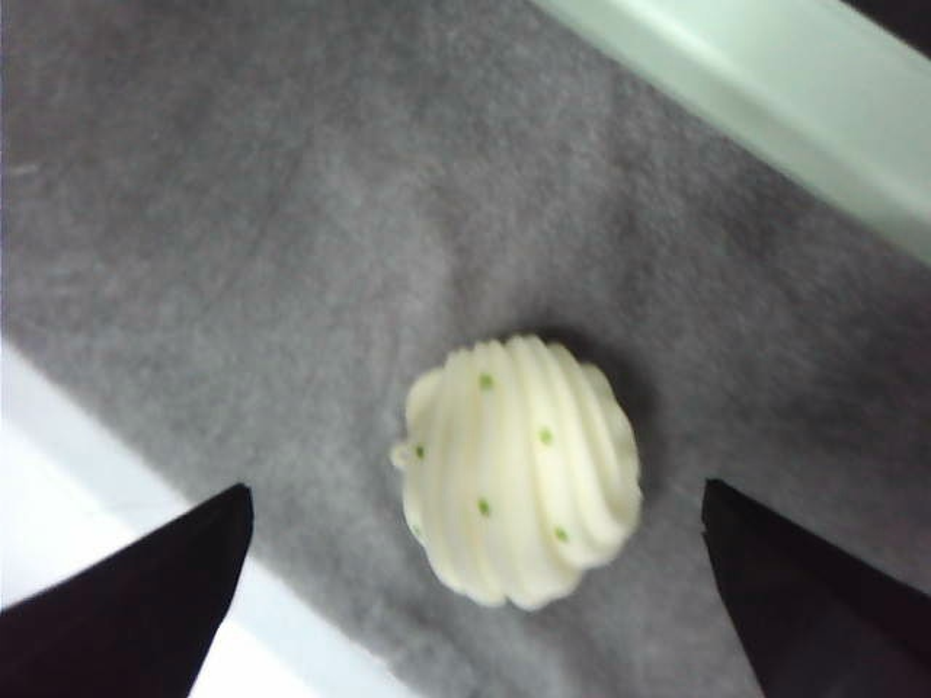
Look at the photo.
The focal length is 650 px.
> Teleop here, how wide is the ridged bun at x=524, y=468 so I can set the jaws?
5.4 centimetres.
